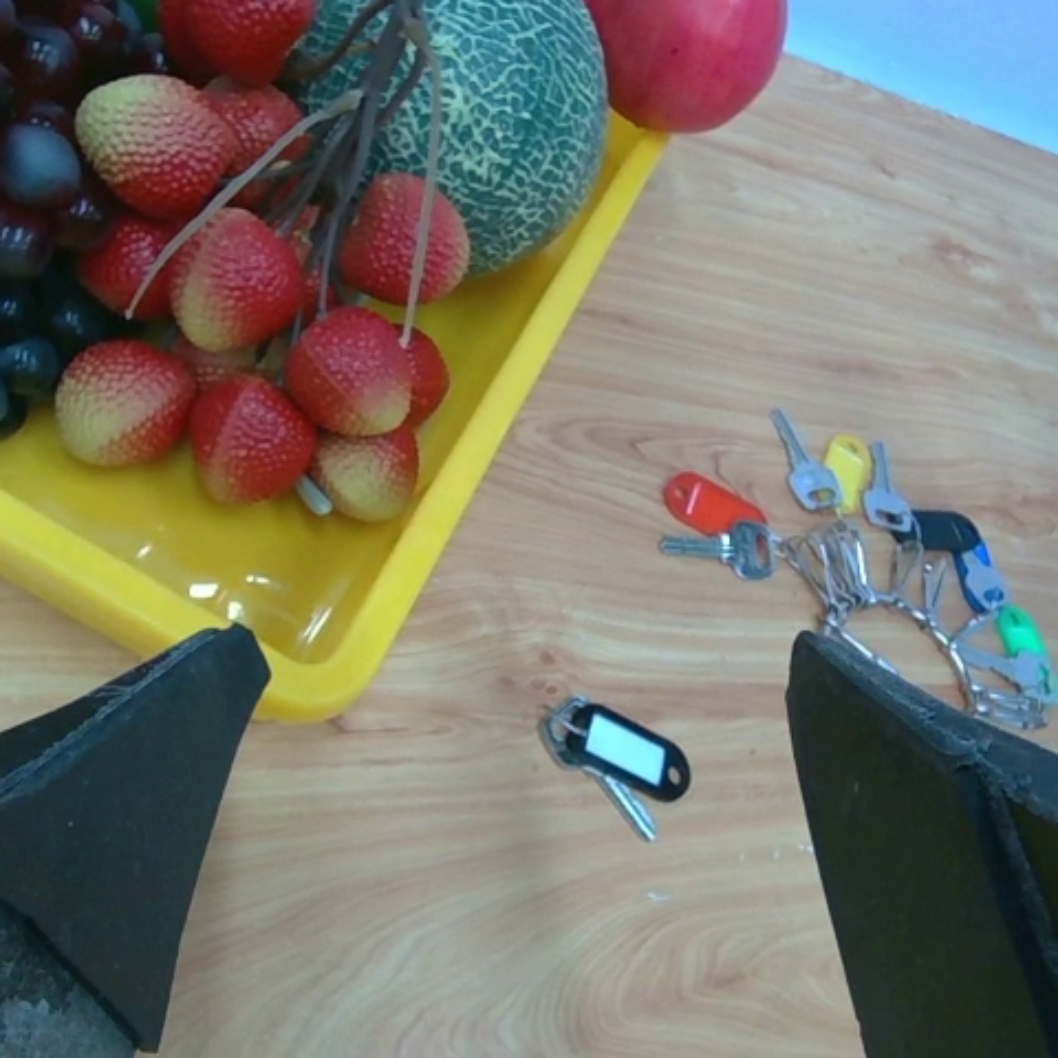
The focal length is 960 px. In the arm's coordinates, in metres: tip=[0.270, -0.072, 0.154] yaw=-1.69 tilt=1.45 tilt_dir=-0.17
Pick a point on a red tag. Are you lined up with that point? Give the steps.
Red tag: pixel (699, 501)
Spot straight below the gripper: (307, 858)
Error right in the picture: about 0.142 m
Error up in the picture: about 0.155 m
Picture right, in the arm's axes = (cos(yaw), sin(yaw)) = (cos(-1.69), sin(-1.69)) = (-0.119, -0.993)
Picture up, in the arm's axes = (-sin(yaw), cos(yaw)) = (0.993, -0.119)
Move = error right * picture right + error up * picture up = 0.142 * (-0.119, -0.993) + 0.155 * (0.993, -0.119) = (0.137, -0.159) m
Goal = tip + move = (0.270, -0.072) + (0.137, -0.159) = (0.407, -0.231) m
Length of the move = sqrt(0.137^2 + (-0.159)^2) = 0.210 m
Lined up (within 0.02 m)? 0.210 >= 0.02, so no
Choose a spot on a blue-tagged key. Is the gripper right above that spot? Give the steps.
Blue-tagged key: pixel (986, 594)
Spot straight below the gripper: (307, 858)
Error right in the picture: about 0.298 m
Error up in the picture: about 0.145 m
Picture right, in the arm's axes = (cos(yaw), sin(yaw)) = (cos(-1.69), sin(-1.69)) = (-0.119, -0.993)
Picture up, in the arm's axes = (-sin(yaw), cos(yaw)) = (0.993, -0.119)
Move = error right * picture right + error up * picture up = 0.298 * (-0.119, -0.993) + 0.145 * (0.993, -0.119) = (0.109, -0.313) m
Goal = tip + move = (0.270, -0.072) + (0.109, -0.313) = (0.379, -0.385) m
Length of the move = sqrt(0.109^2 + (-0.313)^2) = 0.331 m
Lined up (within 0.02 m)? 0.331 >= 0.02, so no
